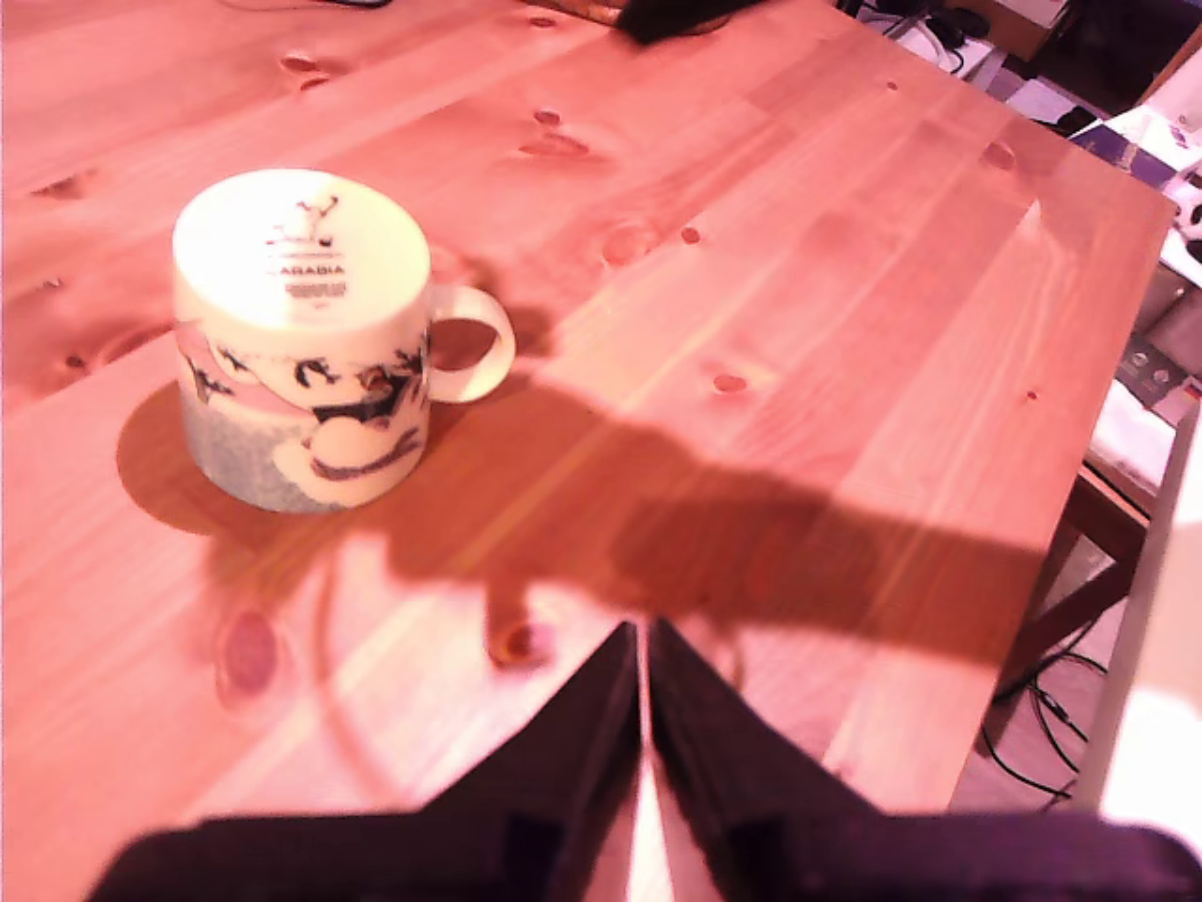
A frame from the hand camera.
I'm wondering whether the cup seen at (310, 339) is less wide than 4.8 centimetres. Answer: No
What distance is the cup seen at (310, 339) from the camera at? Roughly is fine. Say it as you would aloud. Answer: Twenty-four centimetres
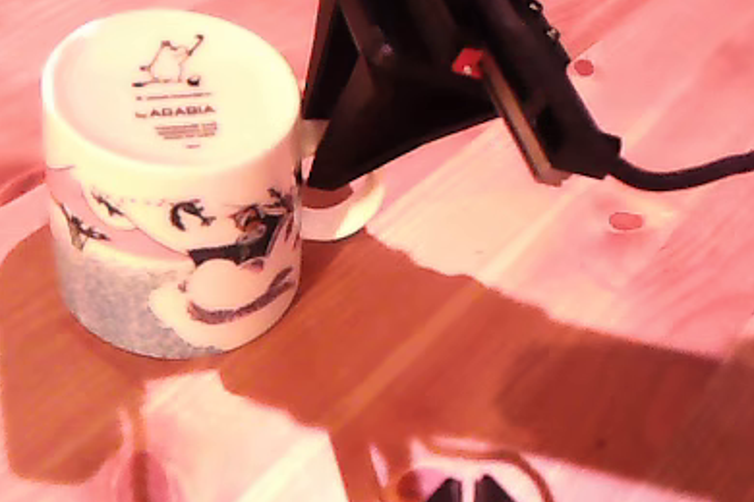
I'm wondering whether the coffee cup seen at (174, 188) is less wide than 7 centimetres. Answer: No
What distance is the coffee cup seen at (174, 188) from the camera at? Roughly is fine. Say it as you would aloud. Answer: Twenty-four centimetres
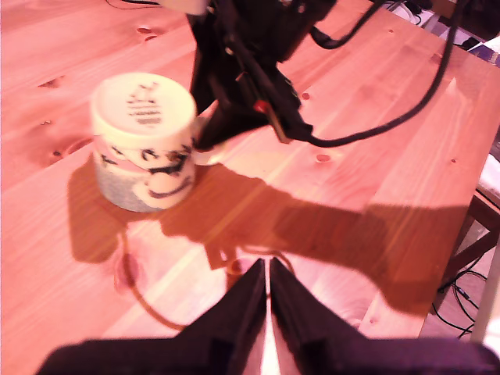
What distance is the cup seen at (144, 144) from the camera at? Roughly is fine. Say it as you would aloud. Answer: Twenty-four centimetres
